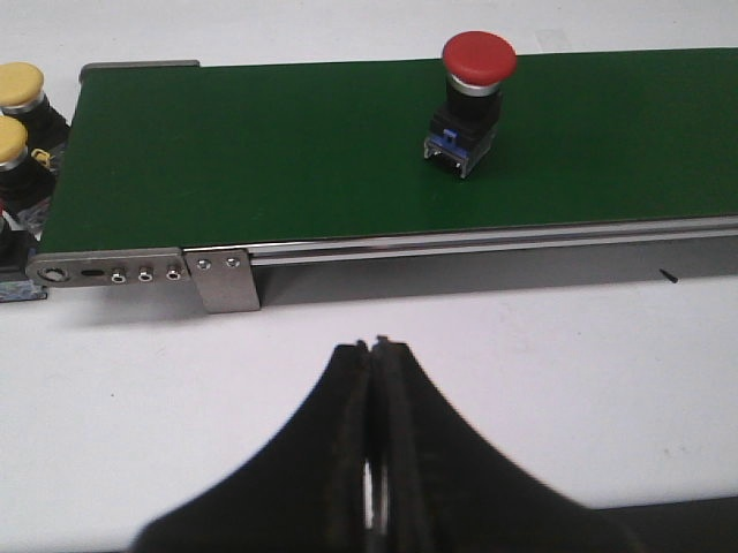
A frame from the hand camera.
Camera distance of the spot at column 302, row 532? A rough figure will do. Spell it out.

Fifty-seven millimetres.

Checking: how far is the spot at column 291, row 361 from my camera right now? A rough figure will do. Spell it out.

Three hundred forty-seven millimetres.

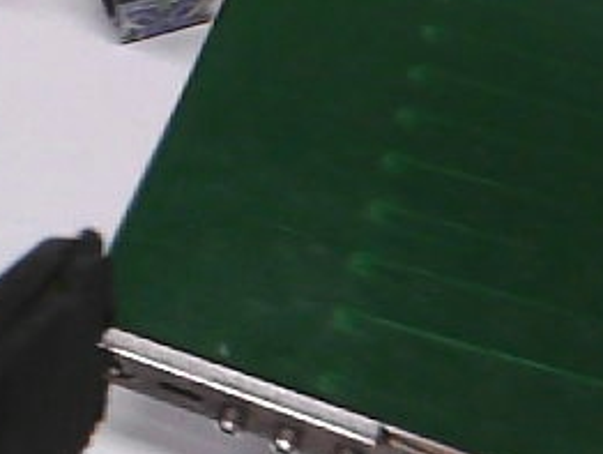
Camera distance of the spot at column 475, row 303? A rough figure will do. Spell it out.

Two hundred eighty-eight millimetres.

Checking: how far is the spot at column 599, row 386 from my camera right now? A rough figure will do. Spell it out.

Two hundred eighty-one millimetres.

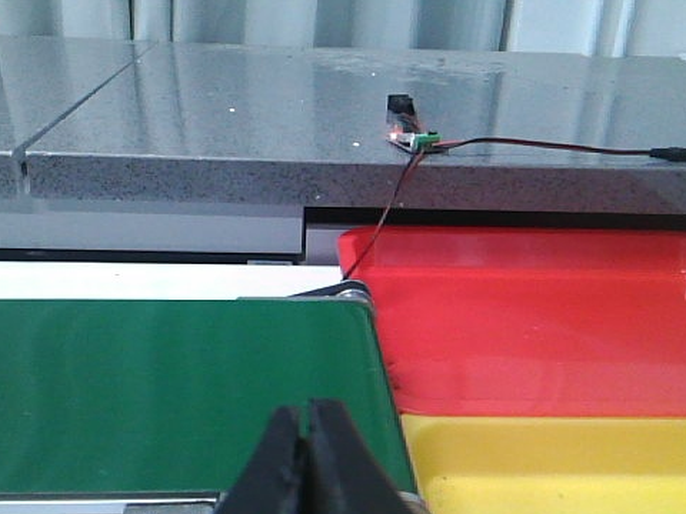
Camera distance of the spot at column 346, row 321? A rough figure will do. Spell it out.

Three hundred seventy-seven millimetres.

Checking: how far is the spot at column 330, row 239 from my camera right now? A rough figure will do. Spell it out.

Six hundred one millimetres.

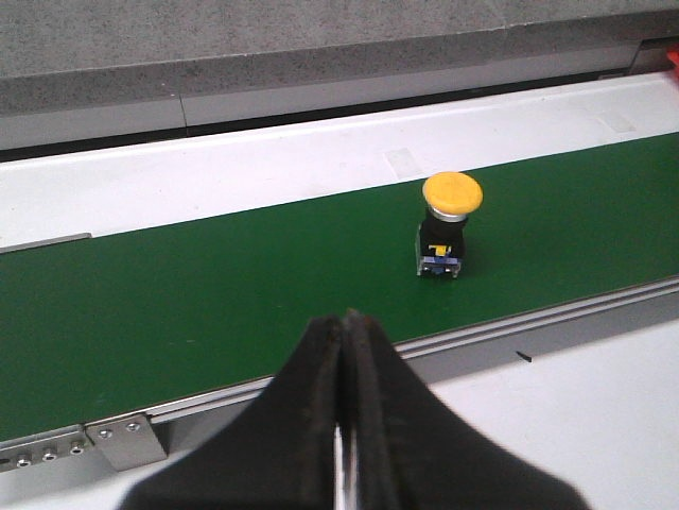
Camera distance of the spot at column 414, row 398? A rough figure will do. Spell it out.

Eighty-two millimetres.

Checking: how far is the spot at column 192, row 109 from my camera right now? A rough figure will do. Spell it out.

Five hundred seventy-eight millimetres.

